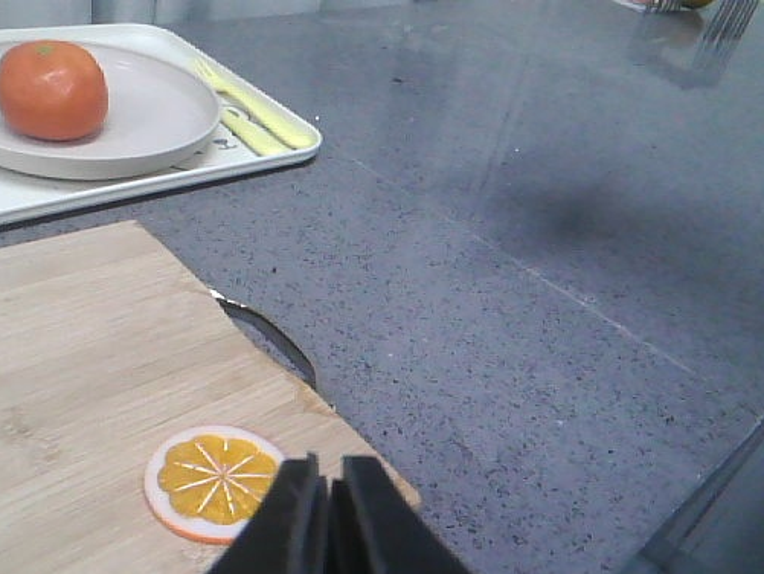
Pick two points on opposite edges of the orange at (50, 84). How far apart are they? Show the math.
True size ≈ 6.2 cm
Edge pixels: (50, 40), (50, 139)
Size in the image = 139 − 40 = 99 px
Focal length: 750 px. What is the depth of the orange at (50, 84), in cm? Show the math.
Distance from the camera = focal length × true size ÷ size in the image = 750 × 6.2 ÷ 99 = 47.0 cm
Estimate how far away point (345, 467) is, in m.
0.12
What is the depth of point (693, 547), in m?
1.29
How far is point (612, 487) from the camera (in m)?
0.36
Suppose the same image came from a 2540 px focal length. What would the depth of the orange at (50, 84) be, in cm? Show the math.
Distance from the camera = focal length × true size ÷ size in the image = 2540 × 6.2 ÷ 99 = 159.1 cm
